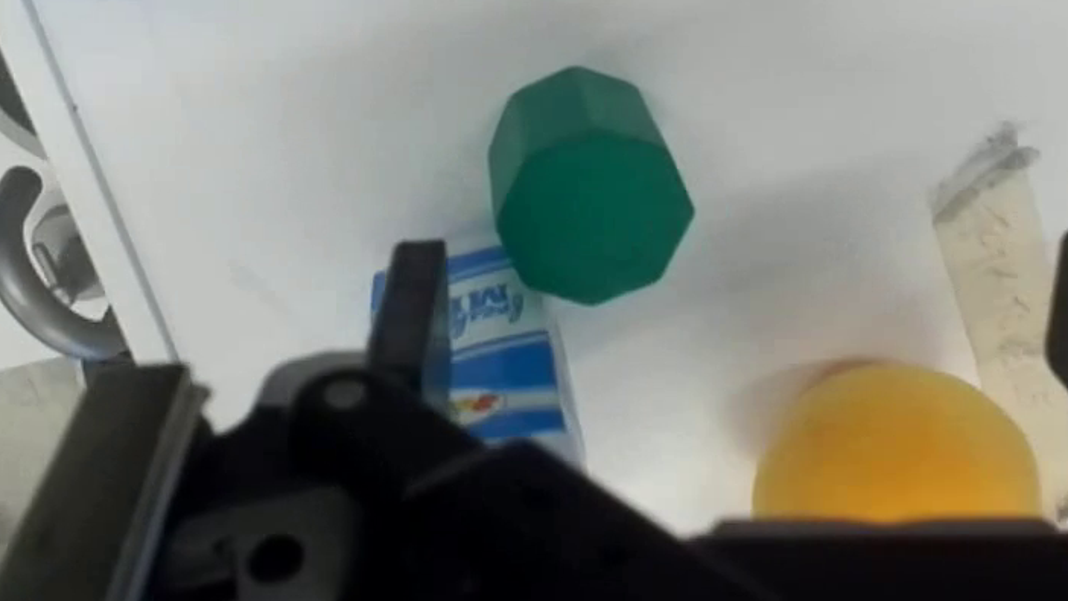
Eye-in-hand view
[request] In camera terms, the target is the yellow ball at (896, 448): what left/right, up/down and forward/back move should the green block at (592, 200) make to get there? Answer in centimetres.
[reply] 7 to the right, then 5 down, then 2 forward
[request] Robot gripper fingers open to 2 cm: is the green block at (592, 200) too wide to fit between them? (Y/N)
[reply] Y.
